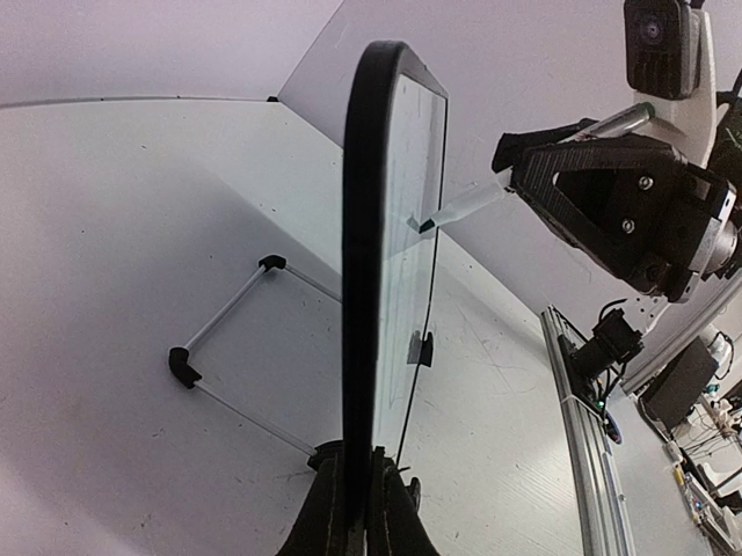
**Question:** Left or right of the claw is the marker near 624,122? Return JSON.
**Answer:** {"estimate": "right"}

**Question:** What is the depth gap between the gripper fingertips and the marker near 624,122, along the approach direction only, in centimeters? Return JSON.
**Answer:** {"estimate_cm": 9.7}

